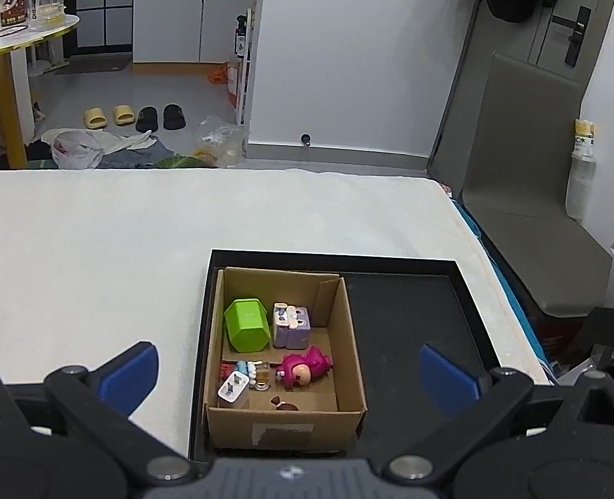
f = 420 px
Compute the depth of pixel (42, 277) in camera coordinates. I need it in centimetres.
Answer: Pixel (42, 277) has a depth from the camera of 55 cm.
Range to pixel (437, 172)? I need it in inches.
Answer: Relative to the camera, pixel (437, 172) sits at a depth of 76 in.
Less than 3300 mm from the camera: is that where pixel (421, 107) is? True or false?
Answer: true
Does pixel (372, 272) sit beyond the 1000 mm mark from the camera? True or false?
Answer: false
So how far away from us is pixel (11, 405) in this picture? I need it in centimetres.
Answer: In this image, the depth of pixel (11, 405) is roughly 6 cm.
